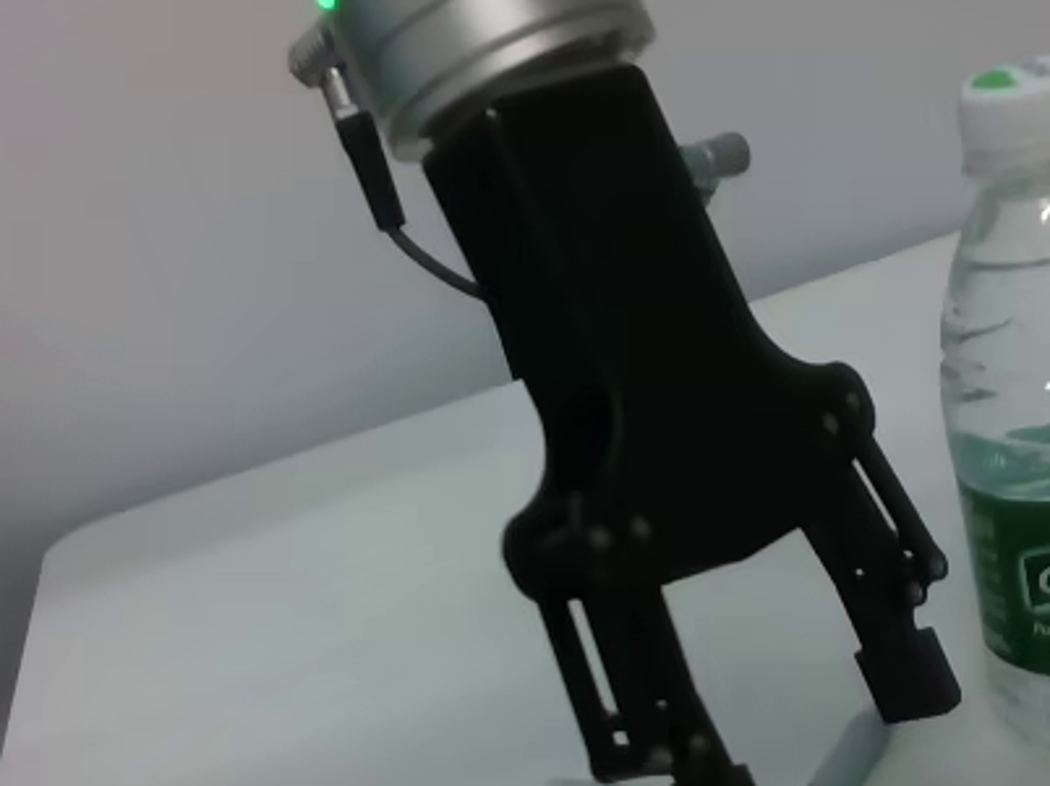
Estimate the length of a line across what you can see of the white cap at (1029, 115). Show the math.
Physical size ~ 2.3 cm
Edges: (1018, 64), (1039, 161)
Size in pixels = sqrt((1039 - 1018)**2 + (161 - 64)**2) = 99 px
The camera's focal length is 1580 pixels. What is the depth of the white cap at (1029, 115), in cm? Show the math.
Distance from the camera = focal length * physical size / size in pixels = 1580 * 2.3 / 99 = 36.7 cm
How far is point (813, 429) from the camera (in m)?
0.321
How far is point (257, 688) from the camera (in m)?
0.591
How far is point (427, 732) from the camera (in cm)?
53.2
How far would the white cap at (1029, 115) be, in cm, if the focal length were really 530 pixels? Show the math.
Distance from the camera = focal length * physical size / size in pixels = 530 * 2.3 / 99 = 12.3 cm
